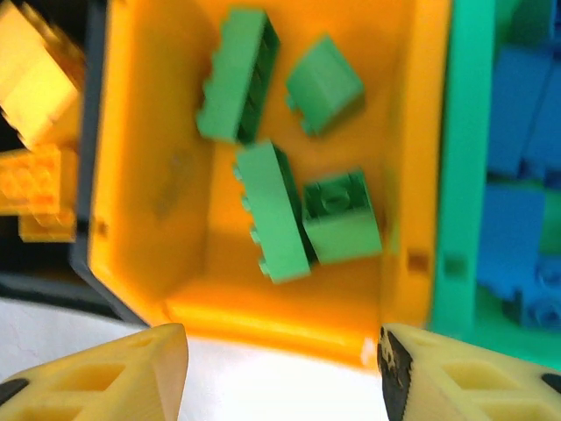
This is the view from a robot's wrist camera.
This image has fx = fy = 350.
If the photo were read like a map with north at the top, which of the green brick at pixel (272, 199) or the small green lego at pixel (326, 89) would be further north?
The small green lego.
Discarding the one that sits higher in the picture, which of the green brick at pixel (272, 199) or the small green lego at pixel (326, 89) is kept?
The green brick.
